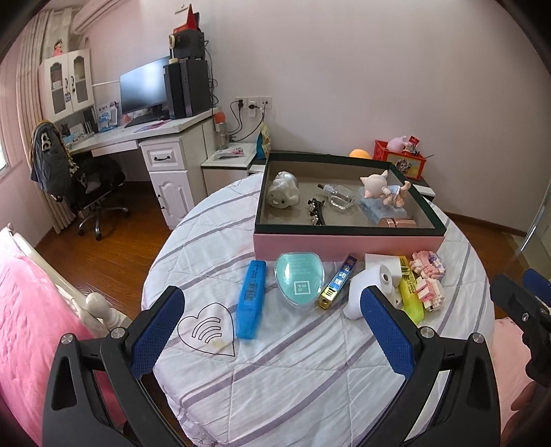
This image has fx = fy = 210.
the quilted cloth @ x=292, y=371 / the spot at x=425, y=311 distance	18 centimetres
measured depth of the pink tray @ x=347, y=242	25 centimetres
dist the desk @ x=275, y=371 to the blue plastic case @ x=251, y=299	8 centimetres
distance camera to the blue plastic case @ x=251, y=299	22 centimetres
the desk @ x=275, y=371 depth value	17 centimetres
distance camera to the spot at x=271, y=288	24 centimetres
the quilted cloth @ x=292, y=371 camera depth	16 centimetres
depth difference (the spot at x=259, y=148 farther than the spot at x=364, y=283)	107 centimetres
